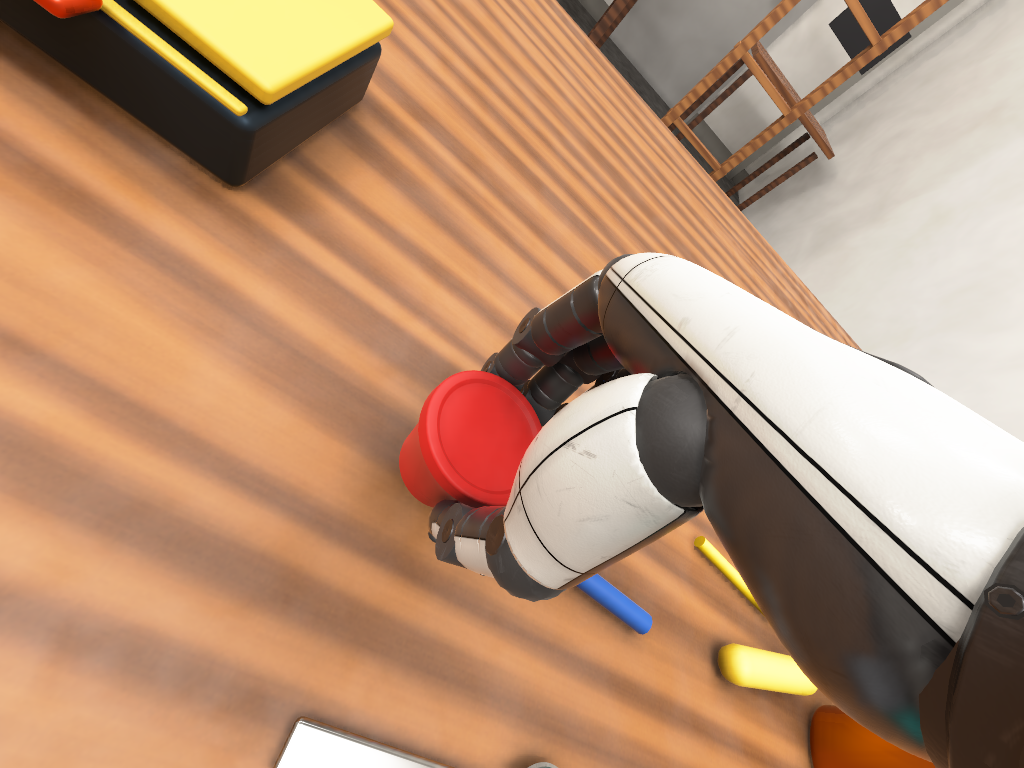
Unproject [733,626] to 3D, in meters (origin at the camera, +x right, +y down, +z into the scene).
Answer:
(0.201, 0.220, 0.406)

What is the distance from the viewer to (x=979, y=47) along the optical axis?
9.209ft

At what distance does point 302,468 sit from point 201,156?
0.639ft

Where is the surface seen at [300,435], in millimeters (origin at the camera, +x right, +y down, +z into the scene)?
(-117, 29, 248)

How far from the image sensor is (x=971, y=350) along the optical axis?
1856 millimetres

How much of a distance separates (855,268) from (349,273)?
10.318ft

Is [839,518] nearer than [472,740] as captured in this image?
Yes

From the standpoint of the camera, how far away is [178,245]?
24.9 cm

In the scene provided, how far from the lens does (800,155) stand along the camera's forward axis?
3.706 meters

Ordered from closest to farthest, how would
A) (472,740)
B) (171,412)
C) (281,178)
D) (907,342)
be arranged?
1. (171,412)
2. (472,740)
3. (281,178)
4. (907,342)

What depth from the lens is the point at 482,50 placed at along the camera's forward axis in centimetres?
55.5

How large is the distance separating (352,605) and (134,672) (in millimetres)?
86

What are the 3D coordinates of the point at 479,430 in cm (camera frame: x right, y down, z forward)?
(-1.5, 2.2, 21.3)

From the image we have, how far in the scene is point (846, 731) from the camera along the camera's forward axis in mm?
389

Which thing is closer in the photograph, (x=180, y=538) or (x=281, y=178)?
(x=180, y=538)

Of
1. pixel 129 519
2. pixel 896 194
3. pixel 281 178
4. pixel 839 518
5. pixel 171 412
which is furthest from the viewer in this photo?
pixel 896 194

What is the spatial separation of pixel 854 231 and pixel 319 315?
11.294 feet

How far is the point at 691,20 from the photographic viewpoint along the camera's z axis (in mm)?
3447

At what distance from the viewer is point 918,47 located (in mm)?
3238

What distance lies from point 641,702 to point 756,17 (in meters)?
4.574

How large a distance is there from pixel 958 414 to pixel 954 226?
3.149m

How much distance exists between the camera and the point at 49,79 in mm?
243

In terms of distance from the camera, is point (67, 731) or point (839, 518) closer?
point (839, 518)
